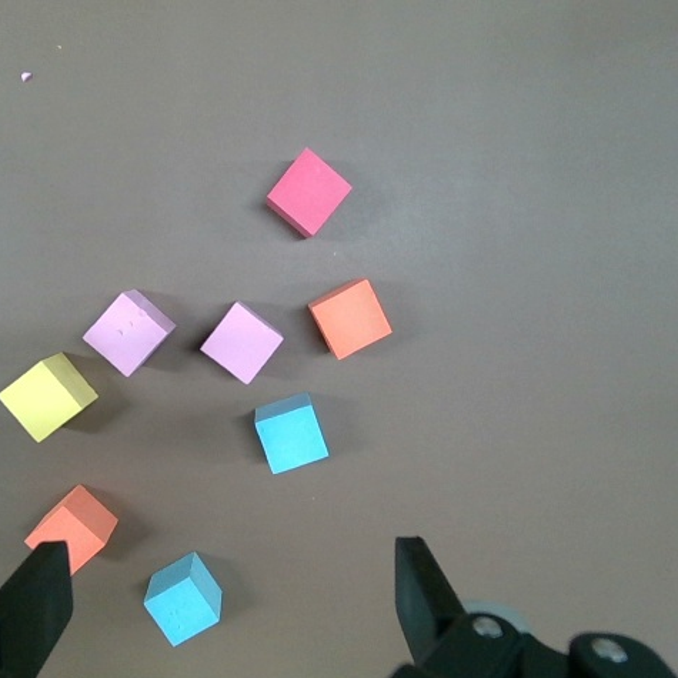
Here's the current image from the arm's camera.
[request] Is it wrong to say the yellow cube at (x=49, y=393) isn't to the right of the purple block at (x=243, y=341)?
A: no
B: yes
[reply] A: no
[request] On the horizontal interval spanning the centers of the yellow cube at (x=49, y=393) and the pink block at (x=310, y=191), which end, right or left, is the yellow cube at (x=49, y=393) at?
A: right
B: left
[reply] B: left
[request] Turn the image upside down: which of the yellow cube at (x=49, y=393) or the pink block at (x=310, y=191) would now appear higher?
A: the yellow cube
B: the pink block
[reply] A: the yellow cube
